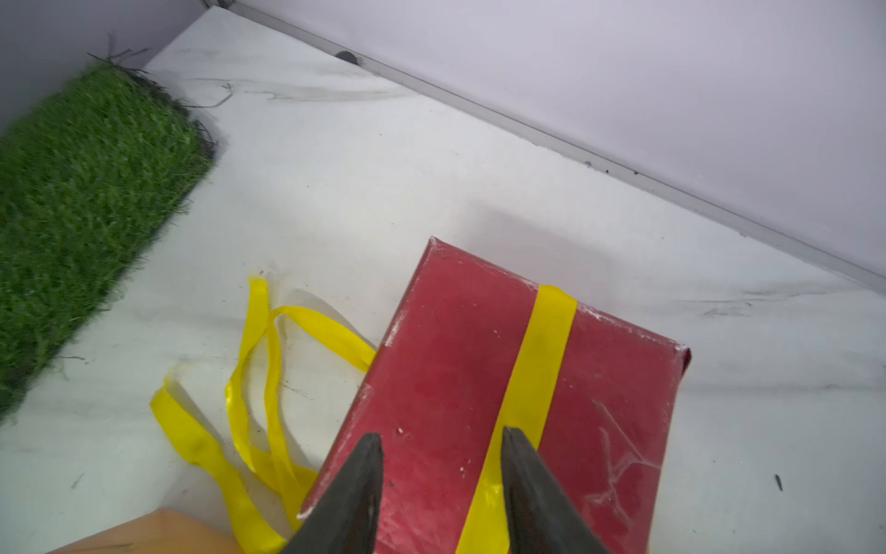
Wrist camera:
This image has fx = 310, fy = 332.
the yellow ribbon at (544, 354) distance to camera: 143mm
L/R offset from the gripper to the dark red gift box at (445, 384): right by 3mm
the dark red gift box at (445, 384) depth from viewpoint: 145mm
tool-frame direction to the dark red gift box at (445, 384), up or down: down
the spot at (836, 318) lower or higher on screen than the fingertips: higher
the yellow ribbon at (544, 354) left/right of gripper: right
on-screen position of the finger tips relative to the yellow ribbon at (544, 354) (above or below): below
